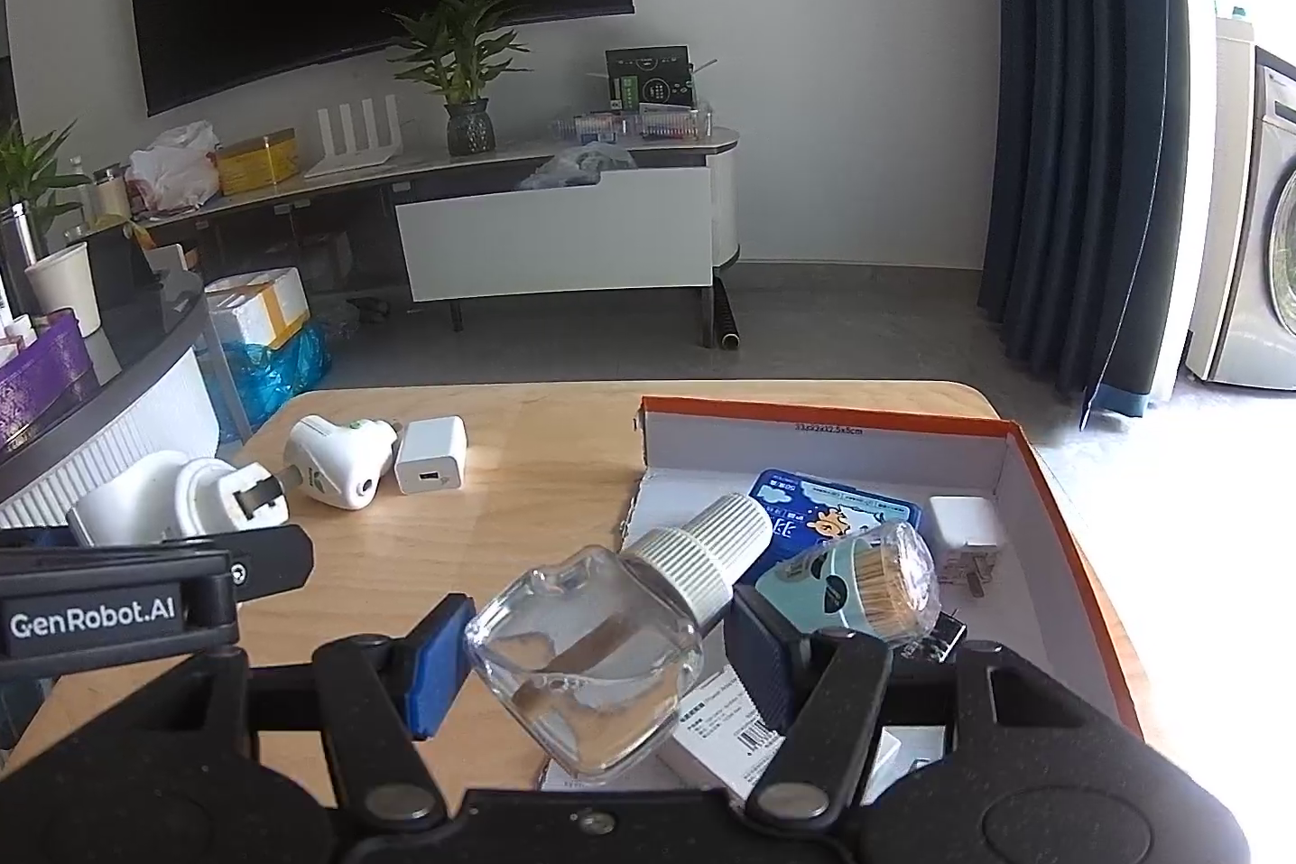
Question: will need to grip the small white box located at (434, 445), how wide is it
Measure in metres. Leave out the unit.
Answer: 0.043

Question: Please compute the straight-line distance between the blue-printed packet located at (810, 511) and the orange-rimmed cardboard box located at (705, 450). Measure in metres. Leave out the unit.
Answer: 0.091

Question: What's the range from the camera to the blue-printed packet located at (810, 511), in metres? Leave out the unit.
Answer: 0.306

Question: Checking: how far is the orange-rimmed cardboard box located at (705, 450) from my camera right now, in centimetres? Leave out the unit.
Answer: 38.3

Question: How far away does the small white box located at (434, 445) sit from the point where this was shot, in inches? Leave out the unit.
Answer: 16.0

